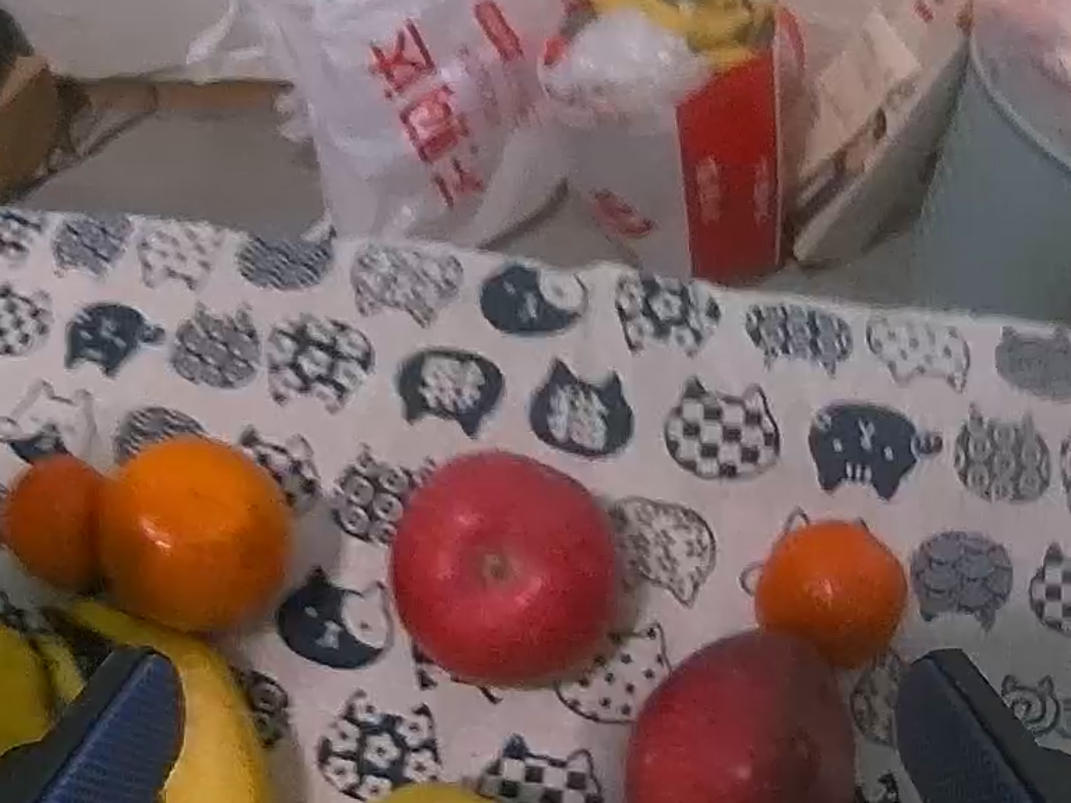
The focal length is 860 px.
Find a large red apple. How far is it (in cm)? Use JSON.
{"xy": [504, 549], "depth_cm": 23.6}
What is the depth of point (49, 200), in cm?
89.0
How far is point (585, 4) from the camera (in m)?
0.624
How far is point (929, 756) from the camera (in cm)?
10.0
